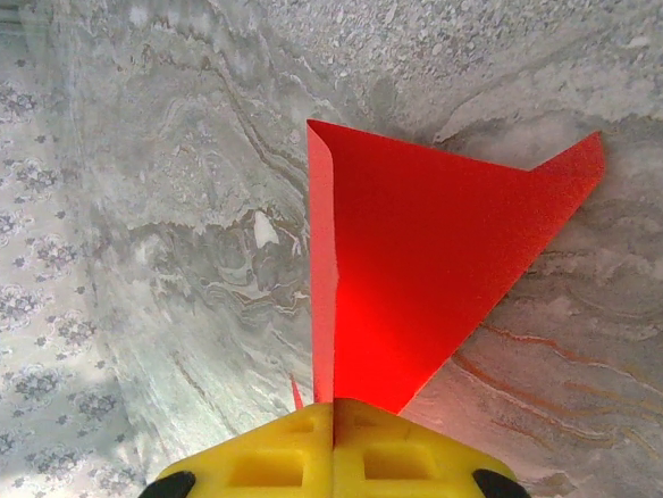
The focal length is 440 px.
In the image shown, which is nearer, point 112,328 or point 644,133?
point 644,133

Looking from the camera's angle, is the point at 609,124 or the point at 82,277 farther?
the point at 82,277

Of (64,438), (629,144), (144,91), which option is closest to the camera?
(629,144)

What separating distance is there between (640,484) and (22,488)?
0.74 meters

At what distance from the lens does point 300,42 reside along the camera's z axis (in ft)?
0.54

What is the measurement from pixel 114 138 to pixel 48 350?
400 mm

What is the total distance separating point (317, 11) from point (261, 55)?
39 mm

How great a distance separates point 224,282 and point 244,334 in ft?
0.11

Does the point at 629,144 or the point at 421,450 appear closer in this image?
the point at 421,450

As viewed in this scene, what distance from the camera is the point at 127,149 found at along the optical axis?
1.185 ft

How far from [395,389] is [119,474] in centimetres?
68.3

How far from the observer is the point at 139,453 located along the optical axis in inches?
25.40

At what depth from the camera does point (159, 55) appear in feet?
0.88

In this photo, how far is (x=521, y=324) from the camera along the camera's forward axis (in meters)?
0.12

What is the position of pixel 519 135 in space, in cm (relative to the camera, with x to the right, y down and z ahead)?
(4.6, -2.8, 10.8)

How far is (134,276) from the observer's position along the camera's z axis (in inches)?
16.95

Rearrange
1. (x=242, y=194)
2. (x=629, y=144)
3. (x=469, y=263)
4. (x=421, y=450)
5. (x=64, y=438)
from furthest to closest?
(x=64, y=438) > (x=242, y=194) > (x=469, y=263) > (x=629, y=144) > (x=421, y=450)

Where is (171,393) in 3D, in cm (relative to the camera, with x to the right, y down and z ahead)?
(-15.2, 13.8, 41.8)

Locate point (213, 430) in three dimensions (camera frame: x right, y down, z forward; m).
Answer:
(-0.092, 0.141, 0.342)

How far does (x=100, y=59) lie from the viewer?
0.37 metres

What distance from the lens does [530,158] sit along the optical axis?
107 millimetres

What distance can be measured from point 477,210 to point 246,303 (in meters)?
0.16

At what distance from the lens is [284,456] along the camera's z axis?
70mm
